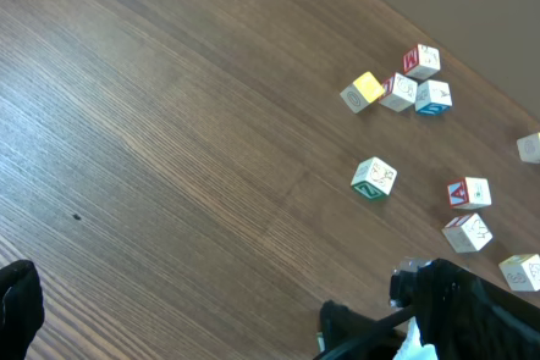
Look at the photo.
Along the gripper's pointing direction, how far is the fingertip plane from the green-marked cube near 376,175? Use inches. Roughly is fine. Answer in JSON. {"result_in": 11}
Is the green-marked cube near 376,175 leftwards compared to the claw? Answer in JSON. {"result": false}
